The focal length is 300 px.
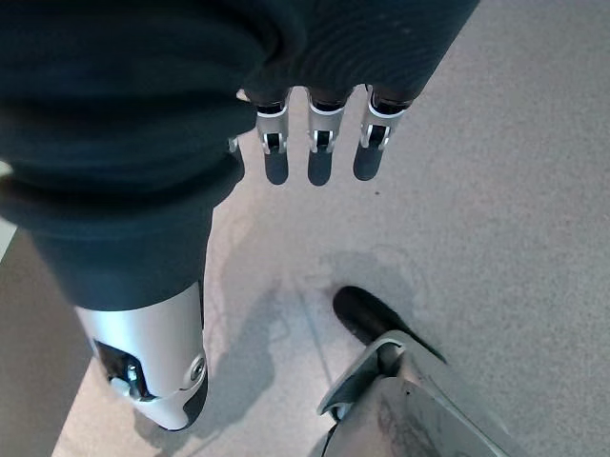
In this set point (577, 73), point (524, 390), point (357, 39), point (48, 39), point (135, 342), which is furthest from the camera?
point (577, 73)

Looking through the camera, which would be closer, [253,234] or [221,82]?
[221,82]

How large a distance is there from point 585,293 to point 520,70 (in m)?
0.38

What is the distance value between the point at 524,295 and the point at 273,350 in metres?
0.41

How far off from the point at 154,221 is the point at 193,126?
0.02 metres

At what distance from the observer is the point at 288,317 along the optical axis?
538mm

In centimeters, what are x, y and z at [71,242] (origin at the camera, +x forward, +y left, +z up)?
(7.1, 5.1, 0.0)

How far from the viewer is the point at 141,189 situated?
0.06m

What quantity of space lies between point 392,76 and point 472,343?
48.9 centimetres

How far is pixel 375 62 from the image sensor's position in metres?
0.09

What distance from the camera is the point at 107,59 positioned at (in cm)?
4.9

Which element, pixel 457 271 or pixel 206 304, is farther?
pixel 206 304

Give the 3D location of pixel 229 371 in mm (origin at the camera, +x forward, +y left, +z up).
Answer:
(551, 111, -236)

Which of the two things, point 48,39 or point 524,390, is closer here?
point 48,39

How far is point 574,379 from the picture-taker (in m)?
0.42

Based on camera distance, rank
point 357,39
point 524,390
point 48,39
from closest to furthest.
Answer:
point 48,39 → point 357,39 → point 524,390

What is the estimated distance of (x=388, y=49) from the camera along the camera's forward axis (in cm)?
8.0

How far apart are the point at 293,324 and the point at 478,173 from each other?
40.5 centimetres

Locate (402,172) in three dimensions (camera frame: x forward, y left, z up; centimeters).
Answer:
(53.3, -19.9, 12.3)

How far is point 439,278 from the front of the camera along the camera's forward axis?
489 millimetres

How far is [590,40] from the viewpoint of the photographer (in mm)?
494

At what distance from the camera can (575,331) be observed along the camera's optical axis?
17.01 inches

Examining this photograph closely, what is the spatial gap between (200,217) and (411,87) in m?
0.08
